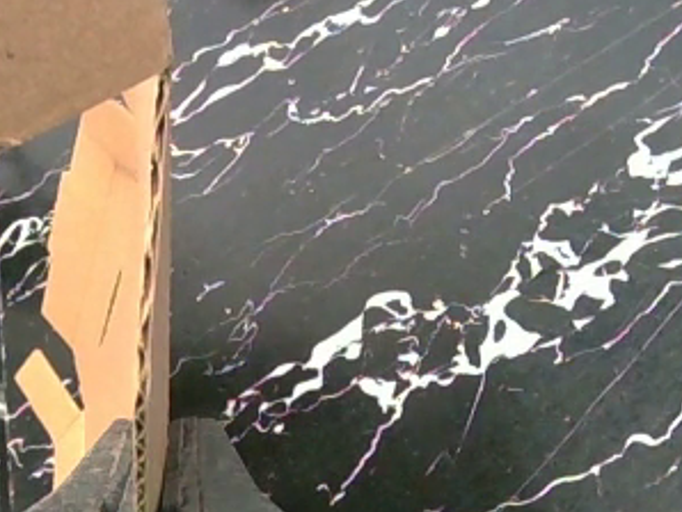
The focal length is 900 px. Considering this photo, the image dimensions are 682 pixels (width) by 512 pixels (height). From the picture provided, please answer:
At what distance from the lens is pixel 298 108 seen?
1.528 ft

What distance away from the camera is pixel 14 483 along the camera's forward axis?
0.415 metres

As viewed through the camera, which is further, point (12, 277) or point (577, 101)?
point (12, 277)

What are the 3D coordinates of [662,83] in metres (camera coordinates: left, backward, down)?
(-0.120, -0.369, -0.065)

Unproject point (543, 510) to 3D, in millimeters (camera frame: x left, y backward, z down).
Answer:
(-65, -296, 82)

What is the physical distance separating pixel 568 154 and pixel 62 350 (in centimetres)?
25.8

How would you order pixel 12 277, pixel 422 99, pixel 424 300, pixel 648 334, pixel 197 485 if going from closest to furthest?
1. pixel 197 485
2. pixel 648 334
3. pixel 424 300
4. pixel 422 99
5. pixel 12 277

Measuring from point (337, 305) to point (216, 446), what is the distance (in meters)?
0.258

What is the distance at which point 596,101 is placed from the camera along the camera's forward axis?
0.379m

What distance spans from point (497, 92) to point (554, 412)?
154 mm

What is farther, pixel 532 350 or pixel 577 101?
pixel 577 101

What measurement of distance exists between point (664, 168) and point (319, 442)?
6.35 inches

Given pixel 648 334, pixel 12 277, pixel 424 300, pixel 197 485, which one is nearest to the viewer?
pixel 197 485

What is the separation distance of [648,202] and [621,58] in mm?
73

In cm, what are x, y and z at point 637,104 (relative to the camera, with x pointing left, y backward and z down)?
(-11.1, -36.9, -5.7)

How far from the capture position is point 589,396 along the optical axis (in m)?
0.311

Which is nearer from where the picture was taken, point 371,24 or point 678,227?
point 678,227

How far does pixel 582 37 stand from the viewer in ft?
1.318

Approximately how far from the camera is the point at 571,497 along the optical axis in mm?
294

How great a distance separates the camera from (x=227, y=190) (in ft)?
1.502

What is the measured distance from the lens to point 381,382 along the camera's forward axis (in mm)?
351

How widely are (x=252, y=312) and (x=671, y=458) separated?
18.5 cm

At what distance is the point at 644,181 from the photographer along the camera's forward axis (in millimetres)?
349
